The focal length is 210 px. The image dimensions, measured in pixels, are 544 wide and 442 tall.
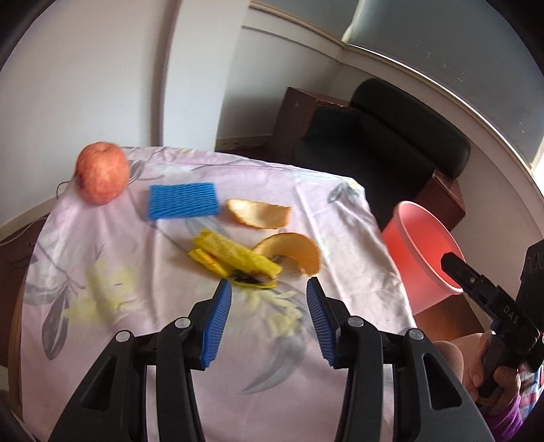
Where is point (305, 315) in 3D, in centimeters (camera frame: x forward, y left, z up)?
(20.2, -3.6, -8.6)

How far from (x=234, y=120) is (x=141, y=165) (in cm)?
109.1

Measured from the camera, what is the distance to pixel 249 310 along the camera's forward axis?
0.190 metres

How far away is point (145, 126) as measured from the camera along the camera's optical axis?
0.747 metres

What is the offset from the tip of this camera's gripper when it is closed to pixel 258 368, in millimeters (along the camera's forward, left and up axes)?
(23, 11, -84)

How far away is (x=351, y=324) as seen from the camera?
76mm

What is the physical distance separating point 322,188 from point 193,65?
28.47 inches

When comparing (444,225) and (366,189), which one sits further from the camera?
(366,189)

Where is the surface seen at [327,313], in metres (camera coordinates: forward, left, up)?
(0.087, -0.025, -0.037)

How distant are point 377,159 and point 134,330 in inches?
48.24

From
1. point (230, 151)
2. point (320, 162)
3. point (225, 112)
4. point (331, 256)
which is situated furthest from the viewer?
point (230, 151)

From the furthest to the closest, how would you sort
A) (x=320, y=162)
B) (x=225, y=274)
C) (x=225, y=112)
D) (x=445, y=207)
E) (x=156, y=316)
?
1. (x=225, y=112)
2. (x=320, y=162)
3. (x=445, y=207)
4. (x=225, y=274)
5. (x=156, y=316)

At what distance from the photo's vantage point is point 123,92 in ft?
1.830

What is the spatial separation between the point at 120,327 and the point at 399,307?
316 mm

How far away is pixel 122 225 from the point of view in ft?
0.667

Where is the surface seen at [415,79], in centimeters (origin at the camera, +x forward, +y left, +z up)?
(81.5, -91.0, 95.4)

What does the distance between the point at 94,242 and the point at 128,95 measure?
2.639 feet

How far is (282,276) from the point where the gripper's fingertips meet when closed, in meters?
0.098

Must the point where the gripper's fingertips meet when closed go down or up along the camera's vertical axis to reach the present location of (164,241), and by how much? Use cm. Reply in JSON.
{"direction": "up", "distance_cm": 2.3}

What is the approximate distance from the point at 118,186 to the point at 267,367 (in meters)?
0.263

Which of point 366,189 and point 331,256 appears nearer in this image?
point 331,256

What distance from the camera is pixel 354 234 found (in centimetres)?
30.3

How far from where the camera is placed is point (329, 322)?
0.081 metres

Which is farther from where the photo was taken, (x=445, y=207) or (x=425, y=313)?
(x=425, y=313)

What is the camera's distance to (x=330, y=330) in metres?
0.077

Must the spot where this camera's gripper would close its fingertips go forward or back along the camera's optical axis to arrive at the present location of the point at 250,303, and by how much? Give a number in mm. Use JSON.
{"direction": "forward", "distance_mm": 64}

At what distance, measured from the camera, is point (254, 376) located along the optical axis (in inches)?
5.79
